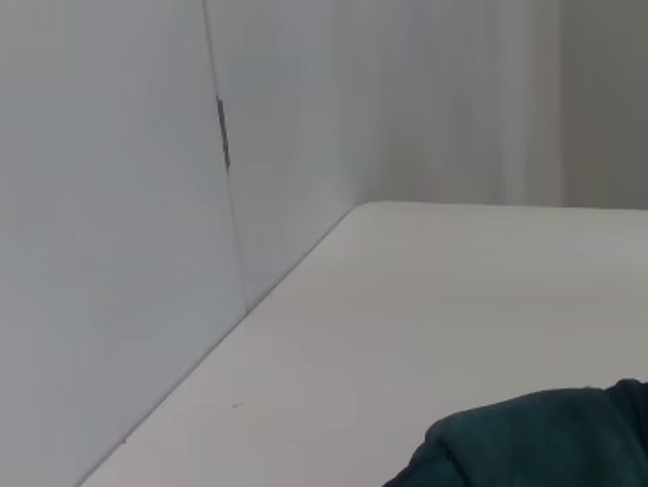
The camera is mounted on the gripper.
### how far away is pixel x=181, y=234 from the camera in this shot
0.610 m.

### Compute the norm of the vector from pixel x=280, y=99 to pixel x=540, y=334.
0.229 m.

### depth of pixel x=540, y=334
0.678 m.

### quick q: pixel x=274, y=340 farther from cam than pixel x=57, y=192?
Yes.

